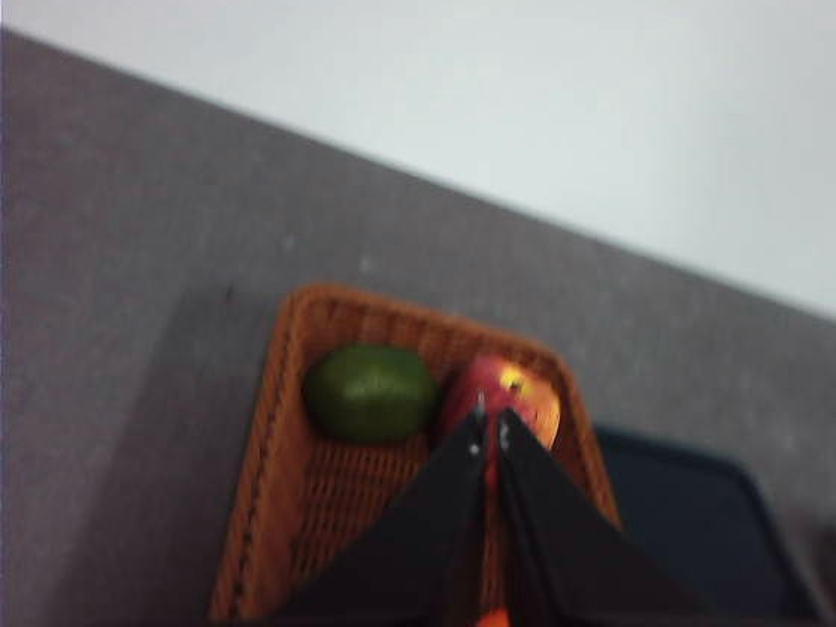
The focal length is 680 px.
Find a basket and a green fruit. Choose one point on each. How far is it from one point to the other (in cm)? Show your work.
Basket: pixel (314, 491), depth ≈ 36.6 cm
Green fruit: pixel (369, 394), depth ≈ 37.1 cm
Offset across the image ≈ 5.8 cm
Depth offset = 37.1 - 36.6 = 0.5 cm
Straight-line distance = √(offset across the image² + depth offset²) = √(5.8² + 0.5²) = 5.8 cm
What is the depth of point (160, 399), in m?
0.38
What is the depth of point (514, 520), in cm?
9.2
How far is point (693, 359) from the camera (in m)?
0.68
